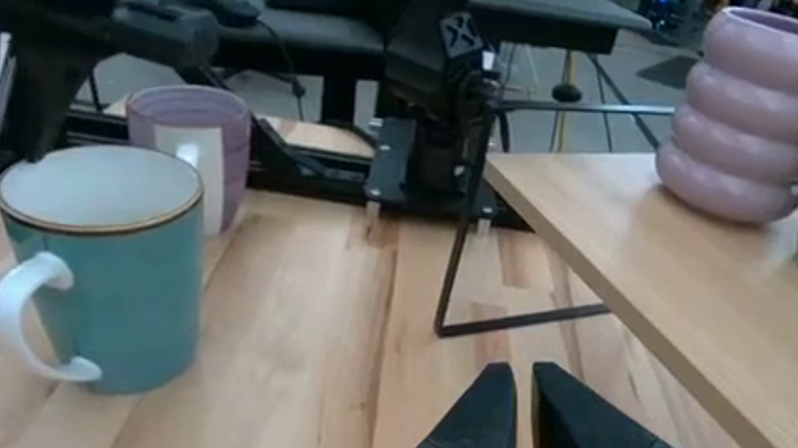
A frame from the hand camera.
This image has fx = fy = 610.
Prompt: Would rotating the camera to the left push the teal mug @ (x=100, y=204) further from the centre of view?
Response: no

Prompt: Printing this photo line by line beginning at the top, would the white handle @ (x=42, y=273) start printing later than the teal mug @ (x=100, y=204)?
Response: yes

